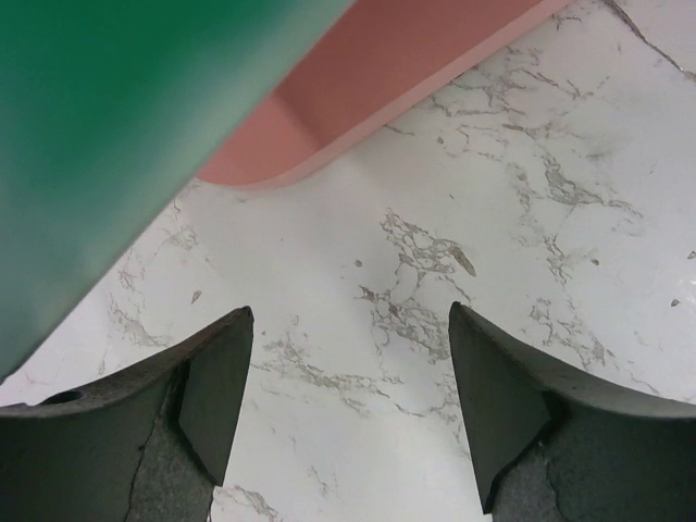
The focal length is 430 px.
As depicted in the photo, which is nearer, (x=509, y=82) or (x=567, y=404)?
(x=567, y=404)

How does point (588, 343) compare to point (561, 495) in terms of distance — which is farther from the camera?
point (588, 343)

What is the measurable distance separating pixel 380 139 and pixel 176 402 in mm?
204

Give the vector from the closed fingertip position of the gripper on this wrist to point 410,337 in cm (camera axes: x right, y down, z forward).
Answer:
(3.4, 2.4, 9.2)

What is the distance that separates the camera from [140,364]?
0.093 m

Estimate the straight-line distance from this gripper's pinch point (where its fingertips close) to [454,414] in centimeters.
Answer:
11.7

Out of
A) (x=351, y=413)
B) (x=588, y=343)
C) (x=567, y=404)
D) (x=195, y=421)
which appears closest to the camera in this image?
(x=567, y=404)

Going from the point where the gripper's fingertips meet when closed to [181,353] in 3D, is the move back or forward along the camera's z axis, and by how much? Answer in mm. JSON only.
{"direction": "back", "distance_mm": 49}

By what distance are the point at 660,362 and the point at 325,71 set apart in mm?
226

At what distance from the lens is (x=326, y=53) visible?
241 millimetres

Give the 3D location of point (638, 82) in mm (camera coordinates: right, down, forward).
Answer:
(139, -88, 205)

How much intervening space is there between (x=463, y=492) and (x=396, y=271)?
12.4 centimetres

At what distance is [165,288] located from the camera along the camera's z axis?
31.4cm

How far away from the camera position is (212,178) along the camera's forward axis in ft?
0.874

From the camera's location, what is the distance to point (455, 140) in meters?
0.238

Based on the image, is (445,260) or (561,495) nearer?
(561,495)

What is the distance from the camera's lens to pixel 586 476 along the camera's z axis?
62mm

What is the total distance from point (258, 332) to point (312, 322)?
0.041 metres

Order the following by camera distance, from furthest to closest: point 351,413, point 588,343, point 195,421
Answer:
point 351,413, point 588,343, point 195,421

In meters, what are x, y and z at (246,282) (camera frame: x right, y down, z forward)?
(-0.073, 0.013, 0.287)

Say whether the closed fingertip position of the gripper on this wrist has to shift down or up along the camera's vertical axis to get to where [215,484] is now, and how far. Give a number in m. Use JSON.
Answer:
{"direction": "down", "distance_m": 0.039}

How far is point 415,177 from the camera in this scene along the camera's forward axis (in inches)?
9.68

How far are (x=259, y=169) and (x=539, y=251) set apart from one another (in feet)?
0.537

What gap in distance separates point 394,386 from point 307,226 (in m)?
0.111

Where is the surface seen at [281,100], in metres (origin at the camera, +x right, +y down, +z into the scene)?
(-0.043, -0.096, 0.252)

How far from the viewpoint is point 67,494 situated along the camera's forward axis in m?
0.059

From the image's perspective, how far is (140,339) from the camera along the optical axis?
321 mm
